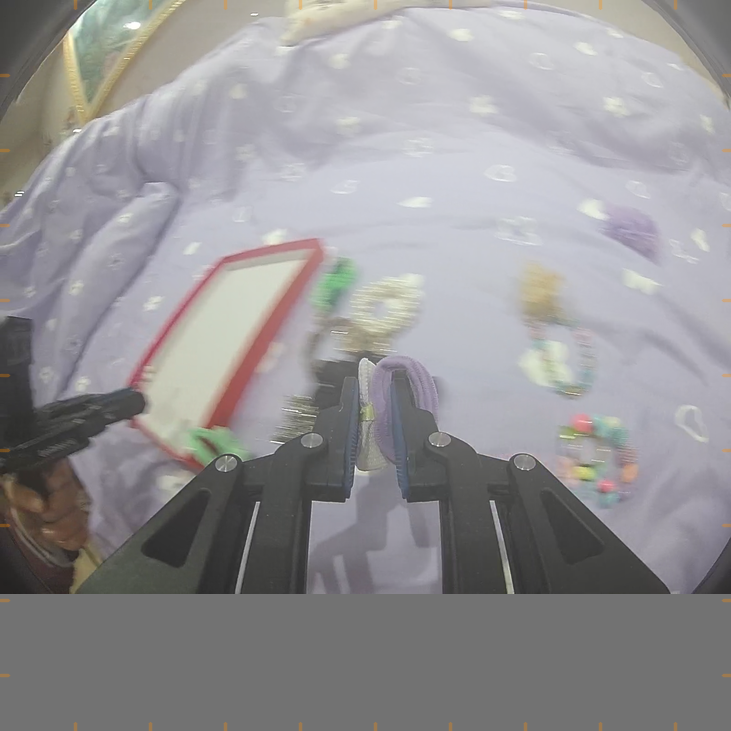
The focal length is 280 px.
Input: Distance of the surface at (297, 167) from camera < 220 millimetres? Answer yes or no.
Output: no
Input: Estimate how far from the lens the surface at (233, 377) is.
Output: That's 212 millimetres.
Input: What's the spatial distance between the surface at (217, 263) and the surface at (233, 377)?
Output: Approximately 280 millimetres.
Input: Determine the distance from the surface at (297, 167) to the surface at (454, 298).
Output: roughly 430 millimetres
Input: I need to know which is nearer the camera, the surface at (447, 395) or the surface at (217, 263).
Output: Looks like the surface at (447, 395).
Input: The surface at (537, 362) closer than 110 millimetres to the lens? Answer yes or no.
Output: no
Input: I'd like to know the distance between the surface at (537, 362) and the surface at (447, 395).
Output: My estimate is 72 millimetres.
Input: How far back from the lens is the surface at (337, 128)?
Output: The depth is 442 millimetres.
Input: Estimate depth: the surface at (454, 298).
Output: The surface at (454, 298) sits about 238 millimetres away.
